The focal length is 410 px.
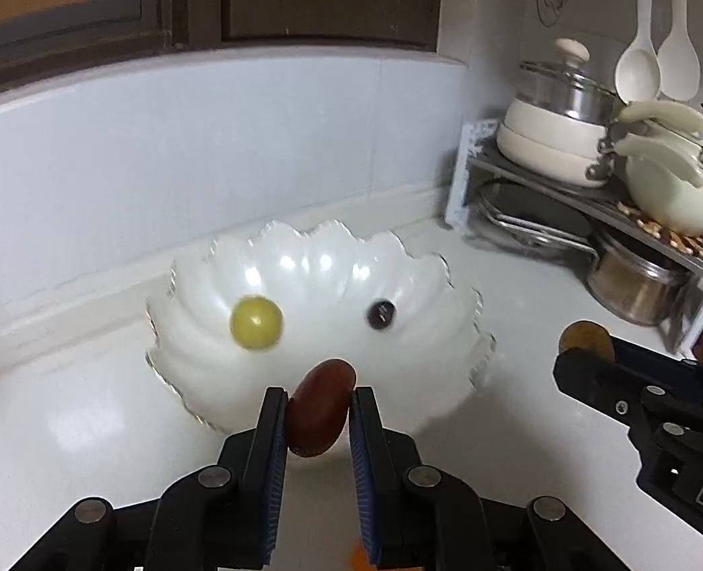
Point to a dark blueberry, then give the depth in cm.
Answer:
[380,313], 39.4 cm

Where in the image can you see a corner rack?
[590,201]

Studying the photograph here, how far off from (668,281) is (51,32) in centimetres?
78.4

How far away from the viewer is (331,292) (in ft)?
1.424

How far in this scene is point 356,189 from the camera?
53.3 centimetres

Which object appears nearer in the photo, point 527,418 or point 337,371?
point 337,371

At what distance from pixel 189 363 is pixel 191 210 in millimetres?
166

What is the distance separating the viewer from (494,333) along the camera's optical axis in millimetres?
429

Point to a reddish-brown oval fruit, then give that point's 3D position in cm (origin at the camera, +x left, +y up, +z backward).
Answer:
[319,405], at (0.9, -3.4, -11.4)

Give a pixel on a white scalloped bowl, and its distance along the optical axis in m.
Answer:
(323, 268), 0.439 m

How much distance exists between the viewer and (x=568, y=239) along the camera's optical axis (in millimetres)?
487

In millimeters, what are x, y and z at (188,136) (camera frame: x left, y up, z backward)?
(153, 143, -353)

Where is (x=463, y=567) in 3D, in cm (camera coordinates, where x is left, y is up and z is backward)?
(-1.8, -4.3, -5.1)

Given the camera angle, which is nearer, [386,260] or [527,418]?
[527,418]

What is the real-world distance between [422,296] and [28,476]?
39.5cm

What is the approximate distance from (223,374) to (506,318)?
0.315 meters

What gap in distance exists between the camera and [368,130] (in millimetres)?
494

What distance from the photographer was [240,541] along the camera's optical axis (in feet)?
0.198

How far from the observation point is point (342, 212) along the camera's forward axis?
1.734ft

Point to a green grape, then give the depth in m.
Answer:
(256, 323), 0.345 m

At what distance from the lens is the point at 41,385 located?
0.301 metres
